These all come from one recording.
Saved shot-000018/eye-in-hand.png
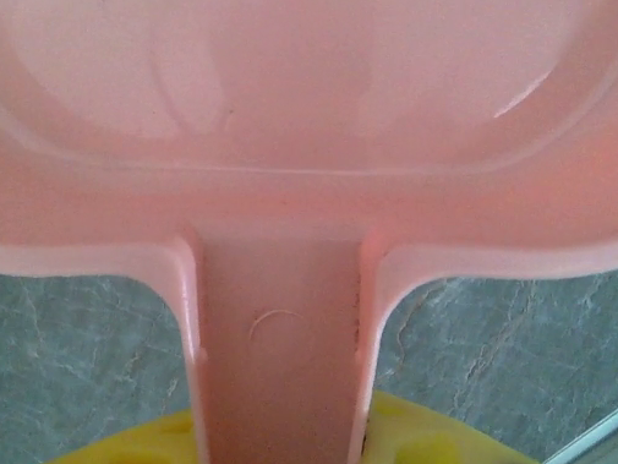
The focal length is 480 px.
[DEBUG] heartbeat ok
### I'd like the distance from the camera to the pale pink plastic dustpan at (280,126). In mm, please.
85 millimeters

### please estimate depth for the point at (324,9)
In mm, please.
80 millimeters

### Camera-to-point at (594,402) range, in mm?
248 millimeters

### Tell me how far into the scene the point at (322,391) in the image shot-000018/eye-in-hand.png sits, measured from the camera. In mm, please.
69 millimeters

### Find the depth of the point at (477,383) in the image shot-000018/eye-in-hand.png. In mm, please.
251 millimeters

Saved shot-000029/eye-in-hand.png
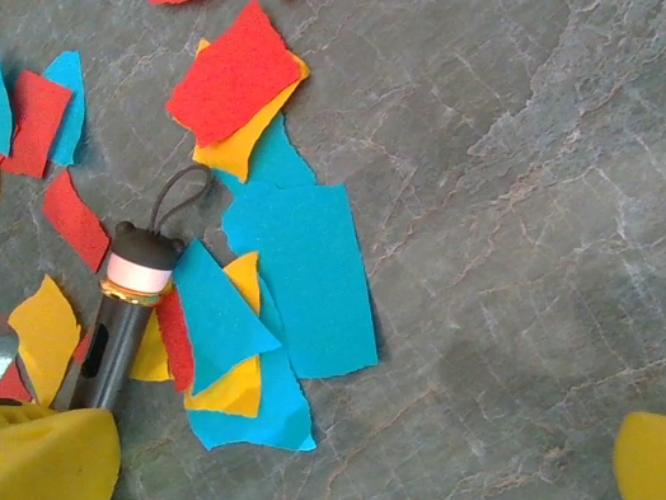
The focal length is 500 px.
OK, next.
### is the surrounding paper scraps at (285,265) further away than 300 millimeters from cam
No

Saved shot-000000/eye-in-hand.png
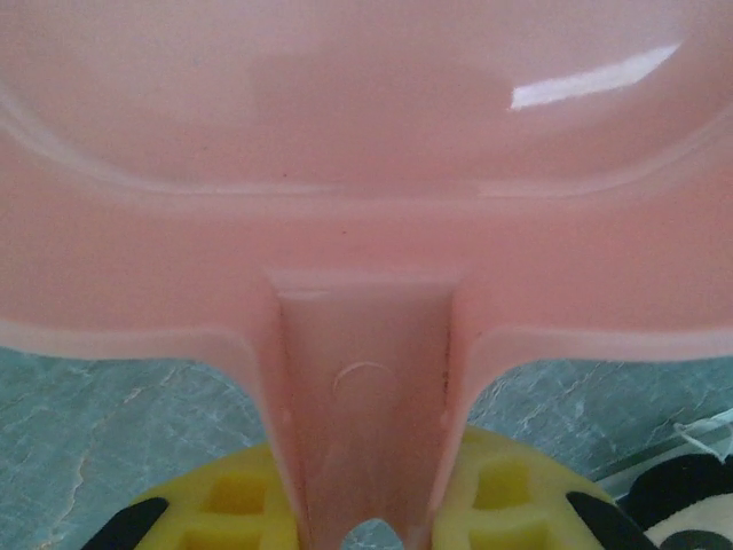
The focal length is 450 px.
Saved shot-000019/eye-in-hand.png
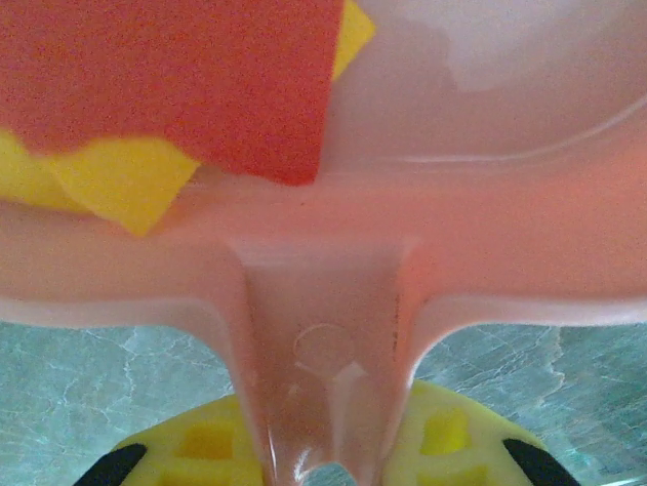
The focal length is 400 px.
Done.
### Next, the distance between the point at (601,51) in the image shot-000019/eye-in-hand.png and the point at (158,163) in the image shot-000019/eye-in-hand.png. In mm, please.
73 millimeters

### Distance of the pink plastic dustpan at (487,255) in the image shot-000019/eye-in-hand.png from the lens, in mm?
57 millimeters

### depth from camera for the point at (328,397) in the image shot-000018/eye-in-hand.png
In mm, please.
69 millimeters

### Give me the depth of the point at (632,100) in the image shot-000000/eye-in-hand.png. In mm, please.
68 millimeters

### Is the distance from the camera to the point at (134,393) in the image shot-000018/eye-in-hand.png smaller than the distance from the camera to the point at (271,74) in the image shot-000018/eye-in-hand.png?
No

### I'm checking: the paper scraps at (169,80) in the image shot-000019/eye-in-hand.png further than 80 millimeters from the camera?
No

